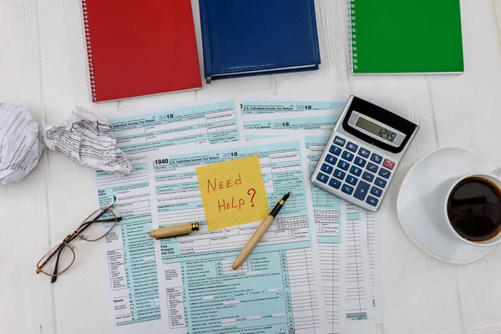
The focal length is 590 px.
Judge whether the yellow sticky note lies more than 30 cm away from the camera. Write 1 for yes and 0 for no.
1
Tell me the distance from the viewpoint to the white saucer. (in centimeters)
72.6 cm
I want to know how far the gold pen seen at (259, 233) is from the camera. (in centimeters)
73.4 cm
